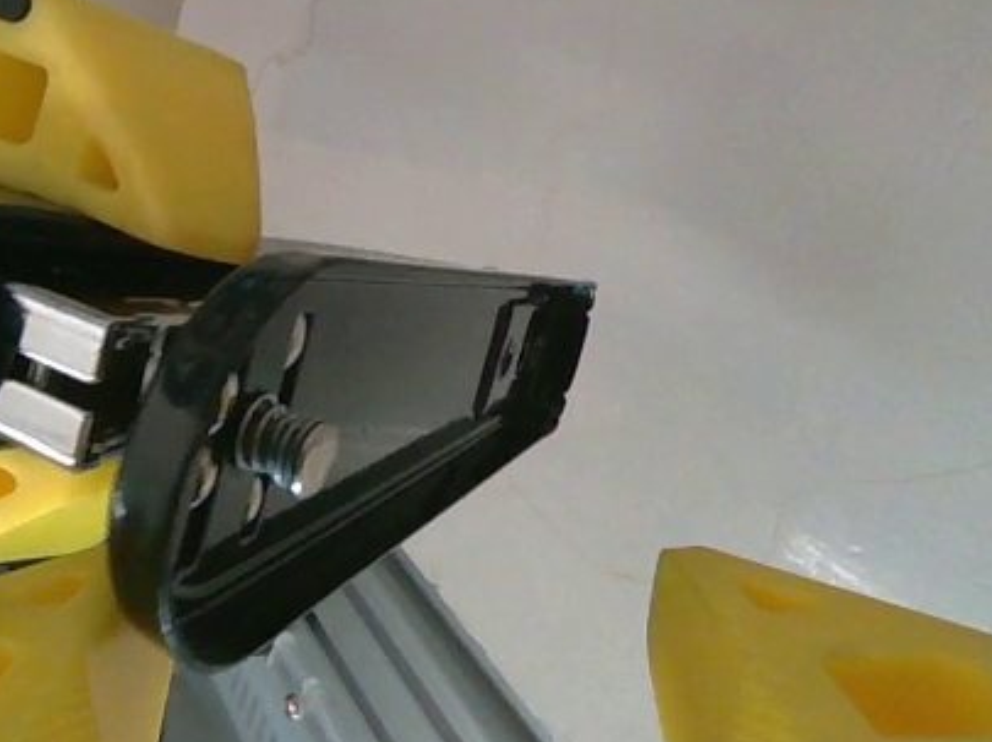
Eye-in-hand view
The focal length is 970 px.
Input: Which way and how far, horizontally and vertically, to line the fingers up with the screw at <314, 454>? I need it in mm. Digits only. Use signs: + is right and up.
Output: [-8, 20]
